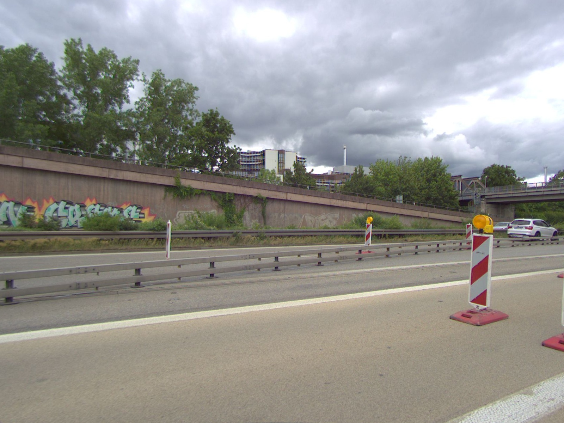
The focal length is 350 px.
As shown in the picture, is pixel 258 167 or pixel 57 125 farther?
pixel 258 167

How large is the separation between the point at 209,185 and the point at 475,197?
193ft

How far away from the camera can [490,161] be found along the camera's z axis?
80.3 meters

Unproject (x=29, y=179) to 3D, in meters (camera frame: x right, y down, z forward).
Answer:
(-16.72, -2.04, 22.84)

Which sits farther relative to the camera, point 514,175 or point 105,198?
point 514,175

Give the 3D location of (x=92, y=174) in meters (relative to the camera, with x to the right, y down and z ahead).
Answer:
(-13.58, -2.52, 24.75)

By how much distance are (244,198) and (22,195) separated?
15.9 meters

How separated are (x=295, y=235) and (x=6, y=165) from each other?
1927cm

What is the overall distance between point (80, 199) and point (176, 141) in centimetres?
2342

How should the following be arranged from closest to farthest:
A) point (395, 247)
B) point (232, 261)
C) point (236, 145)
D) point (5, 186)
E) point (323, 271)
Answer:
1. point (323, 271)
2. point (232, 261)
3. point (395, 247)
4. point (5, 186)
5. point (236, 145)

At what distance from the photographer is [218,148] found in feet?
139

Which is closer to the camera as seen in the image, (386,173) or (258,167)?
(258,167)

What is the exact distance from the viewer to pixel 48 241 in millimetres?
13021

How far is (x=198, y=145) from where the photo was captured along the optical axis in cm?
3971

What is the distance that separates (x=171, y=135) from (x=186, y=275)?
40939 millimetres

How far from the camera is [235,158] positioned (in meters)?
41.4

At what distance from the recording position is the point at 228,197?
97.7ft

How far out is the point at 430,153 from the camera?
68.4 meters

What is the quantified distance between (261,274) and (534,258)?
36.0ft

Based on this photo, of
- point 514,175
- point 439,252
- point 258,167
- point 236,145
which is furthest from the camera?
point 514,175

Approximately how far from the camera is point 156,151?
4019 cm

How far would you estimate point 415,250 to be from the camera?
15246 millimetres

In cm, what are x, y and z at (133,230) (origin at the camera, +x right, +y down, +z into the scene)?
(-637, 80, 1476)
